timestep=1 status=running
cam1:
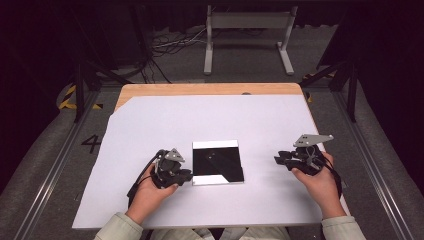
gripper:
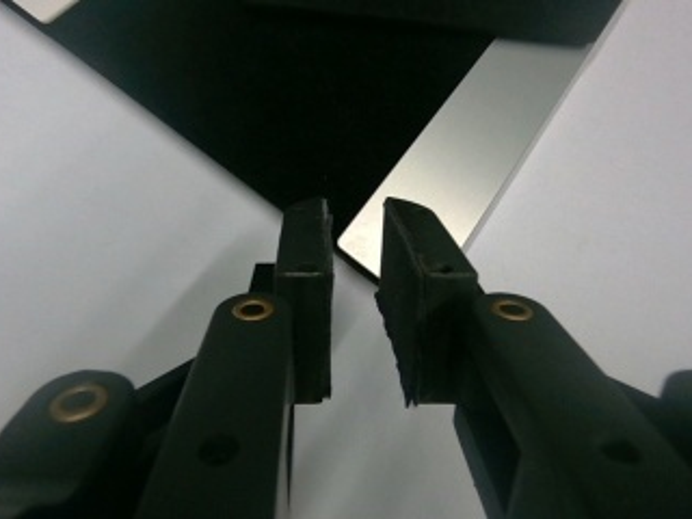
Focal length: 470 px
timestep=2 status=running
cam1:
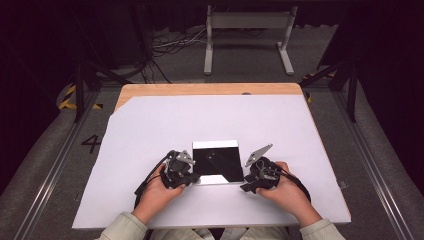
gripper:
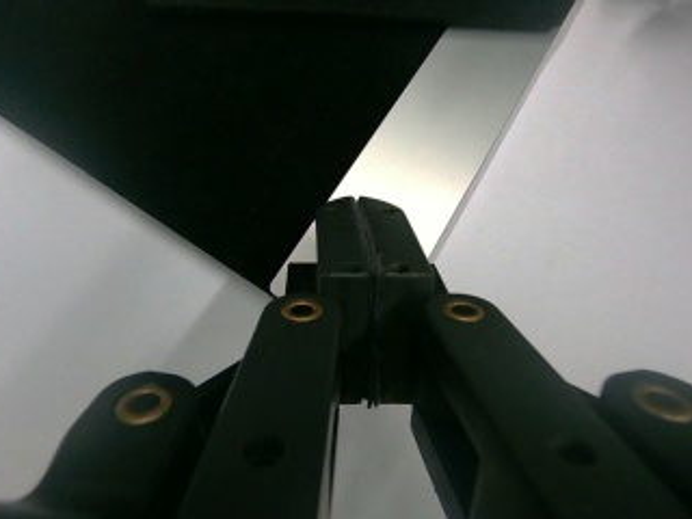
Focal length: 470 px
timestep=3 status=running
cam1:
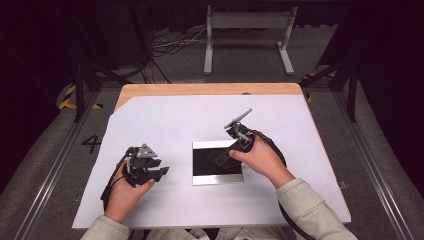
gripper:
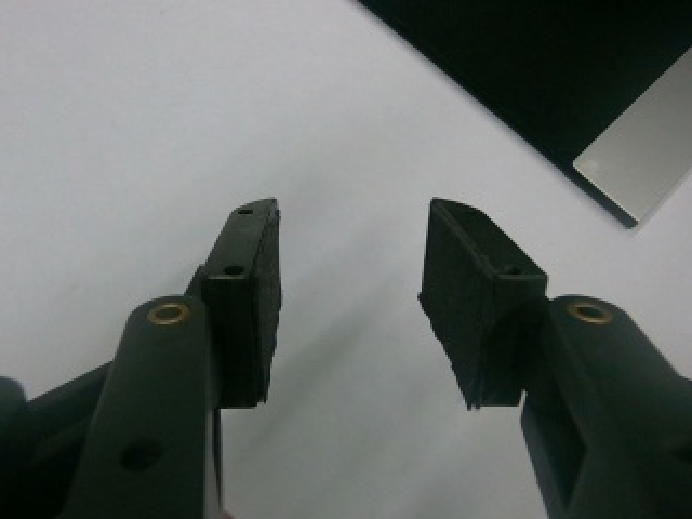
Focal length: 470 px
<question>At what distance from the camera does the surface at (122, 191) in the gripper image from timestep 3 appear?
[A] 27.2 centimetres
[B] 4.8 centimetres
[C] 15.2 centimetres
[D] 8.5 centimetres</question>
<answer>[C]</answer>
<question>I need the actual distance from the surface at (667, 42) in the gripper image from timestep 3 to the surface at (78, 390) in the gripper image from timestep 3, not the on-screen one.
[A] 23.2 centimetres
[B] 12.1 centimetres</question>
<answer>[A]</answer>
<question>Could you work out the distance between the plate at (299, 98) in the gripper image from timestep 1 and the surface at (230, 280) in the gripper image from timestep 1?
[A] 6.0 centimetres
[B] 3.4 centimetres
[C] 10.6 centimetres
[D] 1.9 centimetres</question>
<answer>[A]</answer>
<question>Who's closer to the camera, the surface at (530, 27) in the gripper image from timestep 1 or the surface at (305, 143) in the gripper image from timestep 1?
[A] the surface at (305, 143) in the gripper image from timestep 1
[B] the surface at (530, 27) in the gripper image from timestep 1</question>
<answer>[A]</answer>
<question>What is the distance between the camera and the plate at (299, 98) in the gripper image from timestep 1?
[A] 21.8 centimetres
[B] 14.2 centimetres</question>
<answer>[B]</answer>
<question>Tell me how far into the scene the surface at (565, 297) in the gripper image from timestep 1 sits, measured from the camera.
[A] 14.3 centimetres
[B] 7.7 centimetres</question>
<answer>[A]</answer>
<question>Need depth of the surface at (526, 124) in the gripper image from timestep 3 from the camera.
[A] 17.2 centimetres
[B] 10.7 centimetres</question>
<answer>[A]</answer>
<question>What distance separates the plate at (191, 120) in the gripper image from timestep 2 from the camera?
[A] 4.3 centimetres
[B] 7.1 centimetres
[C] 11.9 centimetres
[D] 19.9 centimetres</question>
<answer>[C]</answer>
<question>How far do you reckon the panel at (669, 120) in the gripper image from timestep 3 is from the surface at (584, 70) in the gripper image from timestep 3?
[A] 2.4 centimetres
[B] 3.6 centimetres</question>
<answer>[B]</answer>
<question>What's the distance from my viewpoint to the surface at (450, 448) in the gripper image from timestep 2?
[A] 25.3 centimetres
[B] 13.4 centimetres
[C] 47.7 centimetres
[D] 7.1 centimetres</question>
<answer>[D]</answer>
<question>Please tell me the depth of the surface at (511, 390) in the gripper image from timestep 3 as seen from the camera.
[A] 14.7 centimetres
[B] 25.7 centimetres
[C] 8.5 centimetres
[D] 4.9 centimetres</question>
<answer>[C]</answer>
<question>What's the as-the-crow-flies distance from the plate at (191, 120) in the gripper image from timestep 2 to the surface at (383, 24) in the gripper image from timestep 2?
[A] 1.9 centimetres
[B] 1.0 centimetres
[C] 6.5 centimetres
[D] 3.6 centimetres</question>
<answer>[C]</answer>
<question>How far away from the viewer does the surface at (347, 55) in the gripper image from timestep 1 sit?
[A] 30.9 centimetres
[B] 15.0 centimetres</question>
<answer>[B]</answer>
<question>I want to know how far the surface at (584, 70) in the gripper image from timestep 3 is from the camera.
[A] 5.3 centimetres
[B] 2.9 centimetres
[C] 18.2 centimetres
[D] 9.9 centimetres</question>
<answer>[C]</answer>
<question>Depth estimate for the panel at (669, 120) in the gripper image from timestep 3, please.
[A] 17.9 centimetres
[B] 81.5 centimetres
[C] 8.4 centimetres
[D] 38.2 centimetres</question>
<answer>[A]</answer>
